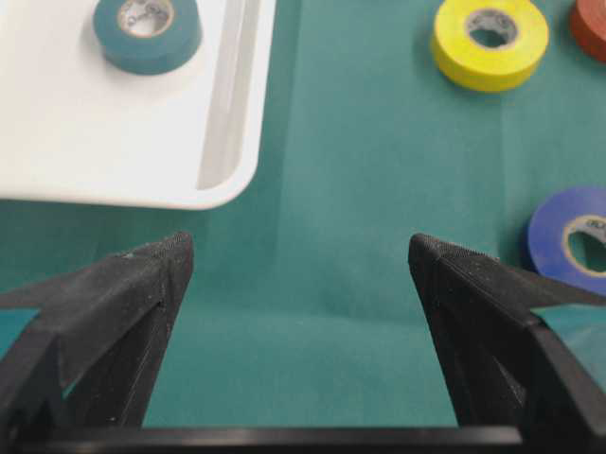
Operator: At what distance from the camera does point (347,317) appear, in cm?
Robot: The camera is 34.1 cm from point (347,317).
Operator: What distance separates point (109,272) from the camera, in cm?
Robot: Somewhere near 12.2 cm.
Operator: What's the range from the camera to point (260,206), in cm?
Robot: The camera is 36.8 cm from point (260,206).
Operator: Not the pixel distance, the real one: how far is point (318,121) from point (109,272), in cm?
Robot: It comes to 28.5 cm.
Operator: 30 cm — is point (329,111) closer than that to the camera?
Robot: Nope.
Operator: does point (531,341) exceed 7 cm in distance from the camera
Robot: Yep.
